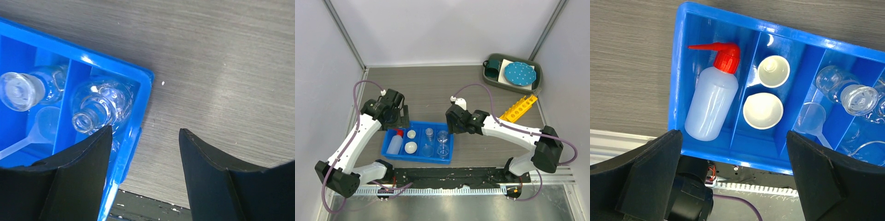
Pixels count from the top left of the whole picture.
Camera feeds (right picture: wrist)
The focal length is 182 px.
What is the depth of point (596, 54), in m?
0.287
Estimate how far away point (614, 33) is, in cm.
27.1
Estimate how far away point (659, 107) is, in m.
0.328
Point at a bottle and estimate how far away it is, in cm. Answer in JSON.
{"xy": [710, 106], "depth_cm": 25.4}
